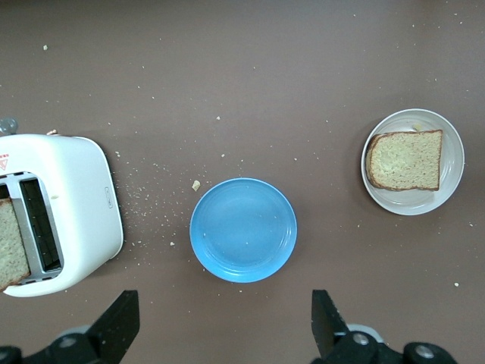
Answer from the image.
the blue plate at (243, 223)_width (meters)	0.196
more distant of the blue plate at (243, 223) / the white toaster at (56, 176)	blue plate
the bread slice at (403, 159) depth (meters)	0.541
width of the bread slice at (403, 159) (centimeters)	14.0
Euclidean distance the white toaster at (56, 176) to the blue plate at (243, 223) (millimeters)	313
